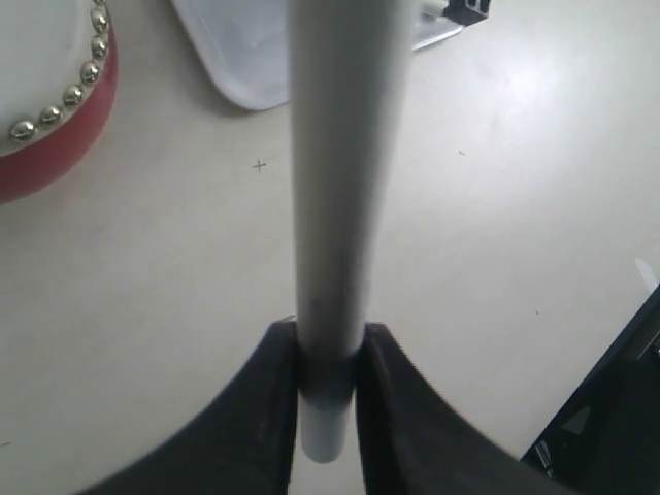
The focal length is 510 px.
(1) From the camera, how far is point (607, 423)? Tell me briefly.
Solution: 48 centimetres, roughly.
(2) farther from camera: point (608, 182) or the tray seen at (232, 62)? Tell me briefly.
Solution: My answer is point (608, 182).
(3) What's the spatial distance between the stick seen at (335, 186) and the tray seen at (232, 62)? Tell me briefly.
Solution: Somewhere around 30 centimetres.
